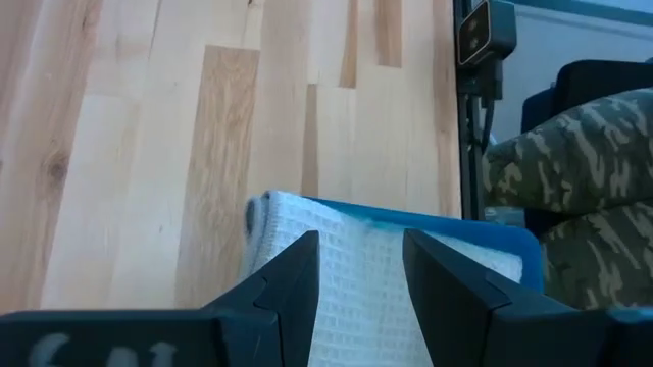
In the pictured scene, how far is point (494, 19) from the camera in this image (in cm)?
27.2

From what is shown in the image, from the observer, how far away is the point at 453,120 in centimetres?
30.9

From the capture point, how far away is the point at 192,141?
0.879 ft

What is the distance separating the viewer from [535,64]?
126.9 cm

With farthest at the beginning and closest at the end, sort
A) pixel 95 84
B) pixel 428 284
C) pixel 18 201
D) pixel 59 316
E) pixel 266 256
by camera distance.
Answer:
pixel 95 84 > pixel 18 201 > pixel 266 256 > pixel 428 284 > pixel 59 316

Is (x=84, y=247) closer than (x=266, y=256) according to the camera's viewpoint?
No

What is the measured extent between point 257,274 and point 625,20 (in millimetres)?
1956

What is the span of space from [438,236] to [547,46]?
1.463 meters

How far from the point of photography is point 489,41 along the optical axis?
27.1cm

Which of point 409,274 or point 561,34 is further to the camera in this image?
point 561,34

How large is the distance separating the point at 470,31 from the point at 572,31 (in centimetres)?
143.8

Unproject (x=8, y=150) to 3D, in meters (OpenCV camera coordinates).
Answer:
(-0.240, -0.028, 0.245)

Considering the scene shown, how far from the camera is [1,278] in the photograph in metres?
0.230

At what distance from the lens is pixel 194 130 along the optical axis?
0.884 feet

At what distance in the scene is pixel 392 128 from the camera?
0.977ft

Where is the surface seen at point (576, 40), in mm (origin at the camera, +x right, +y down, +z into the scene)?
(1004, -597, 1326)

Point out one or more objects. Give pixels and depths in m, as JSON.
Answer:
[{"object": "pale towel", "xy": [356, 296], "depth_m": 0.204}, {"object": "teal bin", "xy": [499, 233], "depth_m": 0.222}]

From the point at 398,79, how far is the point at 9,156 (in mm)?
320
